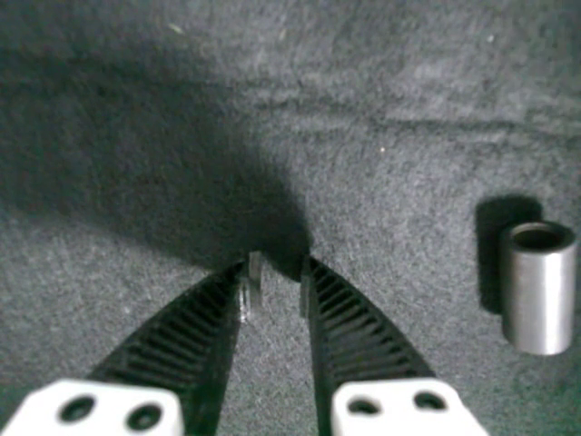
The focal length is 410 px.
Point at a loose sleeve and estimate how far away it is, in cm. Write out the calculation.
Position in the image: (540, 286)
Endpoints: (538, 222), (538, 354)
Size in pixels = 354 - 222 = 132 px
Actual size: about 3.9 cm
Depth = focal length * actual size / size in pixels = 410 * 3.9 / 132 = 12.1 cm
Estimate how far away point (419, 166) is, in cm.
11.2
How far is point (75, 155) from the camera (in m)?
0.112
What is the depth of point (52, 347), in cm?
14.2
